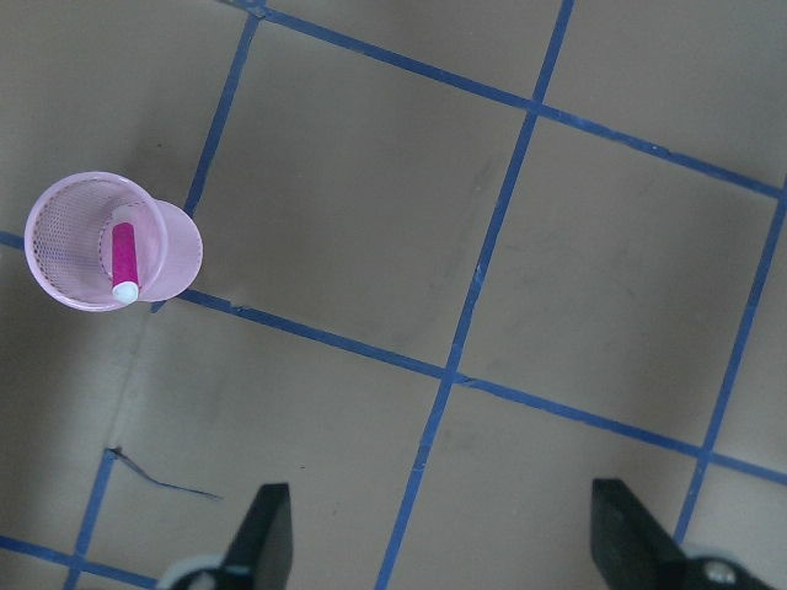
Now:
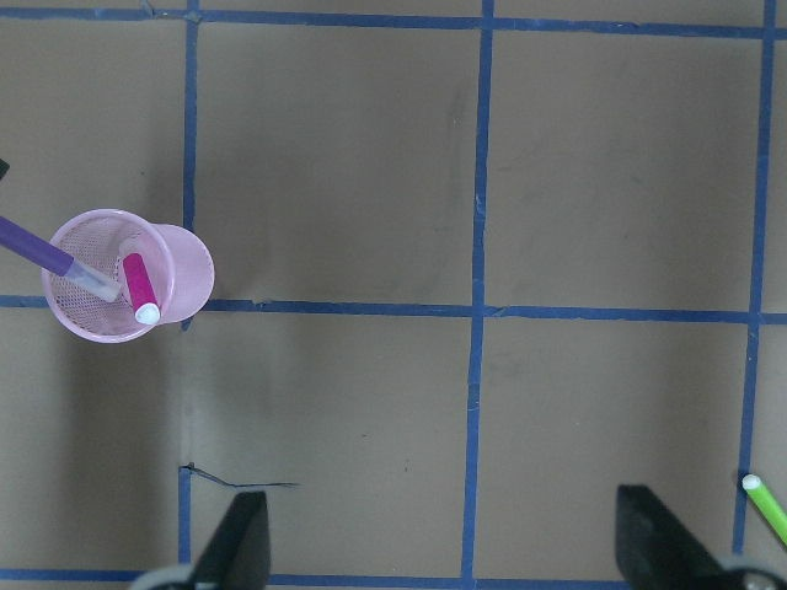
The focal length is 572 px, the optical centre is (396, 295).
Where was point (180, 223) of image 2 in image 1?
[181, 205]
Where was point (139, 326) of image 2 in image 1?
[112, 300]
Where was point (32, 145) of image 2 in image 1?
[56, 84]
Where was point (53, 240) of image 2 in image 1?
[51, 189]
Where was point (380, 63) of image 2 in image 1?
[424, 112]
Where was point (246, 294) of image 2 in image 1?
[227, 294]
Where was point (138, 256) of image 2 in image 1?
[130, 227]
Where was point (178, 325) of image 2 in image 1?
[148, 305]
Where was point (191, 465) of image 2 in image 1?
[118, 449]
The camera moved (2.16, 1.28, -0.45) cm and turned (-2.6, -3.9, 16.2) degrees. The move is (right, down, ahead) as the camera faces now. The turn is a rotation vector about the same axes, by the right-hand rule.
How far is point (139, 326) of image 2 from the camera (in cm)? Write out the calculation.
In image 1: (112, 300)
Lens distortion: small
Without the rotation = (112, 300) rotated by (2.6, 3.9, -16.2) degrees = (168, 346)
Disparity in x = 168 - 139 = 29 px
Pixels from centre = 168 - 396 = -228 px
Depth = (focal length * move right - pixels from centre * move ahead) / disparity = (572 * 2.16 - (-228) * (-0.45)) / 29 = (1235.52 - 102.6) / 29 = 1132.92 / 29 = 39.1 cm
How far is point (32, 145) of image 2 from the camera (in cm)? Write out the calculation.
In image 1: (56, 84)
Lens distortion: small
Without the rotation = (56, 84) rotated by (2.6, 3.9, -16.2) degrees = (55, 159)
Disparity in x = 55 - 32 = 23 px
Pixels from centre = 55 - 396 = -341 px
Depth = (focal length * move right - pixels from centre * move ahead) / disparity = (572 * 2.16 - (-341) * (-0.45)) / 23 = (1235.52 - 153.45) / 23 = 1082.07 / 23 = 47.0 cm
